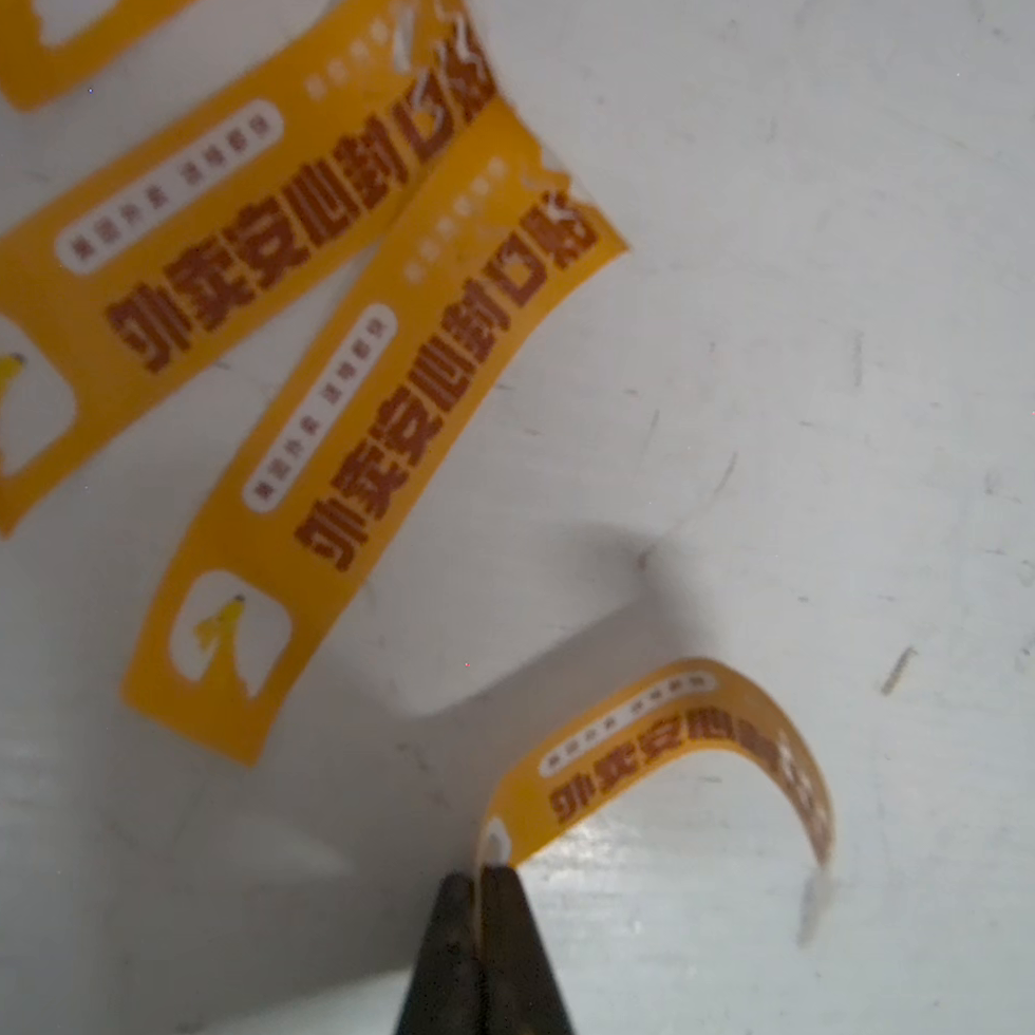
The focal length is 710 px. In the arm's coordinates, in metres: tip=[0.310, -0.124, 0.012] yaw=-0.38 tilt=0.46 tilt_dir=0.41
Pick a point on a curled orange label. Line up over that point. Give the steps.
Curled orange label: at (661, 744)
Where the gripper would land: (470, 894)
Gap right in the image ~ 0.028 m
Gap up in the image ~ 0.016 m
Image right, in the arm's axes = (cos(yaw), sin(yaw)) = (cos(-0.38), sin(-0.38)) = (0.929, -0.371)
Image up, in the arm's axes = (-sin(yaw), cos(yaw)) = (0.371, 0.929)
Move = gap right * image right + gap up * image up = 0.028 * (0.929, -0.371) + 0.016 * (0.371, 0.929) = (0.032, 0.004) m
Target = tip + move = (0.310, -0.124) + (0.032, 0.004) = (0.342, -0.120) m
Length of the move = sqrt(0.032**2 + 0.004**2) = 0.032 m
Lined up before the move (within 0.02 m)? 0.032 >= 0.02, so no
